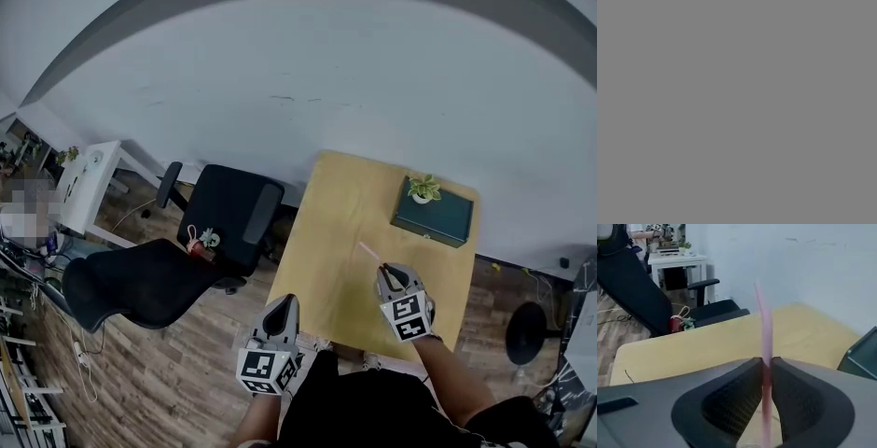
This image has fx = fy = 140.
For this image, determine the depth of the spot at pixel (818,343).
Approximately 340 millimetres.
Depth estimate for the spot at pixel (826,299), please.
Approximately 410 millimetres.
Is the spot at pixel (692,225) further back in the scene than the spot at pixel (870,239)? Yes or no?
Yes.
